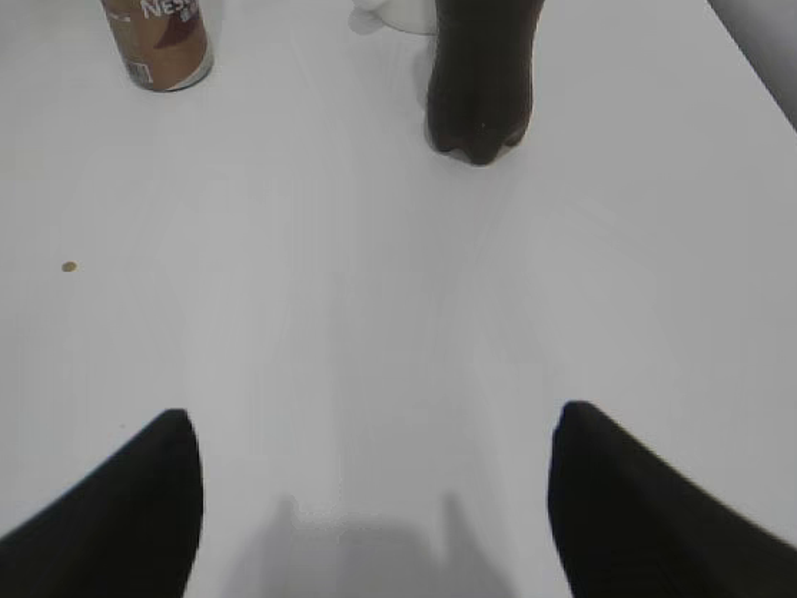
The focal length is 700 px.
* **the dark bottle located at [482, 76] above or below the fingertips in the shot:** above
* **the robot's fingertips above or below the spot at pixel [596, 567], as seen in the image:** above
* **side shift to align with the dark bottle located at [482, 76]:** right 0.058 m
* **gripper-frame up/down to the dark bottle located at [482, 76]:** up 0.036 m
